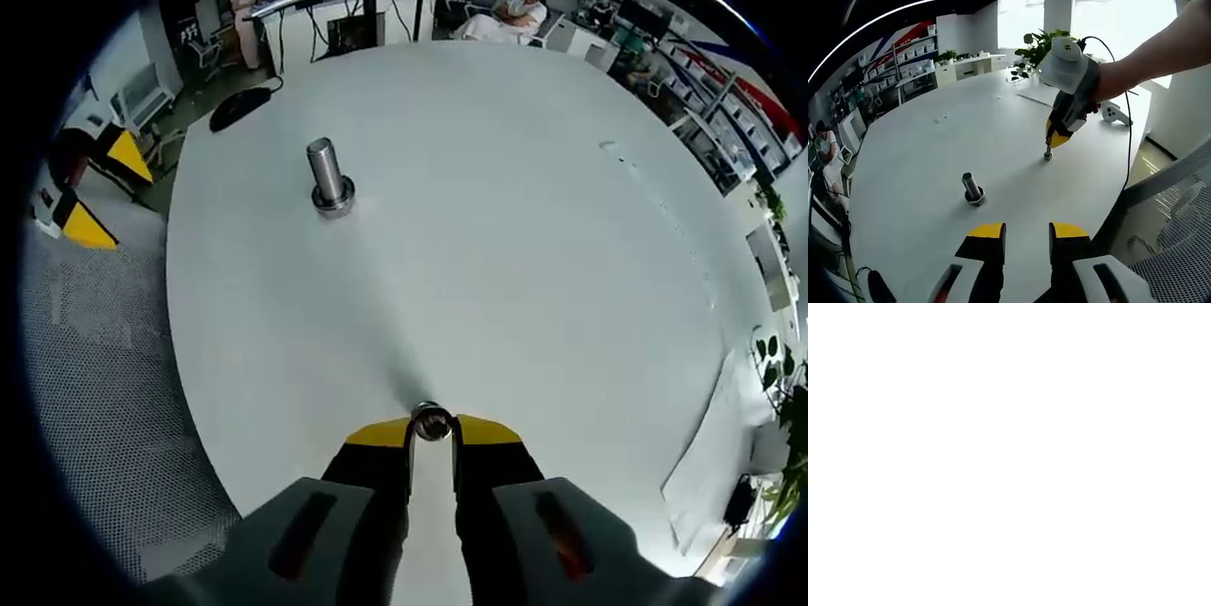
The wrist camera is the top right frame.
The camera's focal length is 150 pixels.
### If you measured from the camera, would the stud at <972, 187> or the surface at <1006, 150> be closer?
the stud at <972, 187>

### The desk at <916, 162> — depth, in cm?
35.9 cm

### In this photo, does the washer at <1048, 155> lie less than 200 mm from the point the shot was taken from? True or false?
false

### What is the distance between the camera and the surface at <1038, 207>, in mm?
246 mm

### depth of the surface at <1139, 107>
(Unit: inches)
23.7 in

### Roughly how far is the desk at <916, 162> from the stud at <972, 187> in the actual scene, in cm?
23.9 cm

